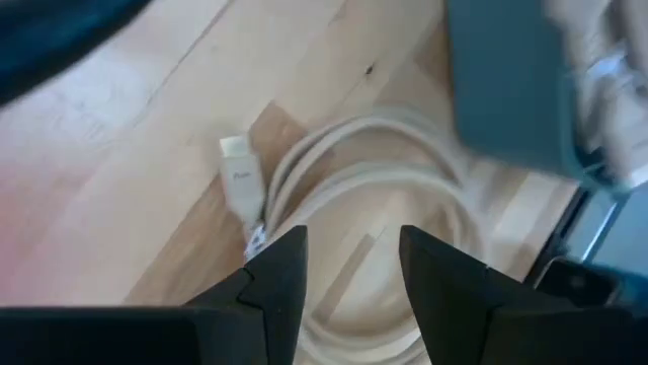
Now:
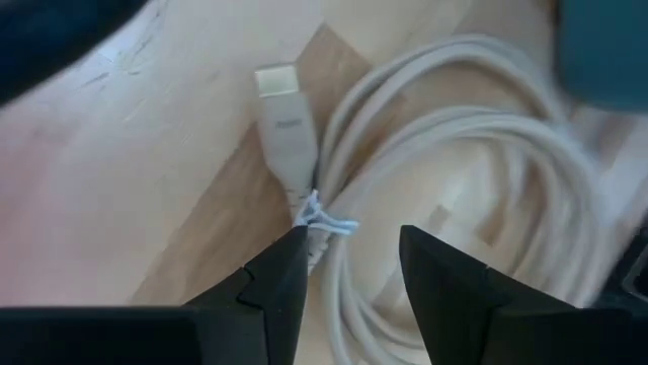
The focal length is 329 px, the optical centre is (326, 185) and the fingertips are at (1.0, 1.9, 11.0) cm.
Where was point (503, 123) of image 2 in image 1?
[414, 171]
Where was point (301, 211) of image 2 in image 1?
[252, 238]
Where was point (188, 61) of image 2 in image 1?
[171, 131]
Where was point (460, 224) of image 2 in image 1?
[384, 249]
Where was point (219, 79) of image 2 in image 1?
[192, 144]
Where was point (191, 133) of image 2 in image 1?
[171, 182]
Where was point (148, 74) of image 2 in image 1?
[142, 141]
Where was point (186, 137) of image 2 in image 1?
[167, 185]
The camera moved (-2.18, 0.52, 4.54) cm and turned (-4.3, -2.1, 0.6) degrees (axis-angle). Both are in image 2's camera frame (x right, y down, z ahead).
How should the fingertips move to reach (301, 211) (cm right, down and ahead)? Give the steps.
Match in image 1: (252, 238)
Lens distortion: small
With the camera's turn undone = (252, 238) rotated by (4.3, 2.1, -0.6) degrees = (266, 213)
Parallax in x = 266 - 301 = -35 px
Pixels from centre = 266 - 326 = -60 px
Depth = (focal length × move right - pixels from centre × move ahead) / parallax = (329 × (-2.18) - (-60) × 4.54) / (-35) = (-717.22 - (-272.4)) / (-35) = -444.82 / (-35) = 12.7 cm
Right of the camera = (x - centre x) × depth / focal length = (301 - 326) × 12.7 / 329 = -1.0 cm
Down from the camera = (y - centre y) × depth / focal length = (211 - 185) × 12.7 / 329 = 1.0 cm
From the fingertips = (right, down, depth) - fingertips = (-1.0, 1.0, 12.7) - (1.0, 1.9, 11.0) = (-2.0, -0.9, 1.7) cm
Would the fingertips close on that exact spot? no
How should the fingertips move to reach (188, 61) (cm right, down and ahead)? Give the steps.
Match in image 1: (171, 131)
Lens distortion: small
With the camera's turn undone = (171, 131) rotated by (4.3, 2.1, -0.6) degrees = (183, 108)
Parallax in y = 108 - 61 = 47 px
Pixels from centre = 108 - 185 = -77 px
Depth = (focal length × move down - pixels from centre × move ahead) / parallax = (329 × 0.52 - (-77) × 4.54) / 47 = (171.08 - (-349.58)) / 47 = 520.66 / 47 = 11.1 cm
Right of the camera = (x - centre x) × depth / focal length = (188 - 326) × 11.1 / 329 = -4.7 cm
Down from the camera = (y - centre y) × depth / focal length = (61 - 185) × 11.1 / 329 = -4.2 cm
From the fingertips = (right, down, depth) - fingertips = (-4.7, -4.2, 11.1) - (1.0, 1.9, 11.0) = (-5.7, -6.1, 0.1) cm
Would the fingertips close on that exact spot? no
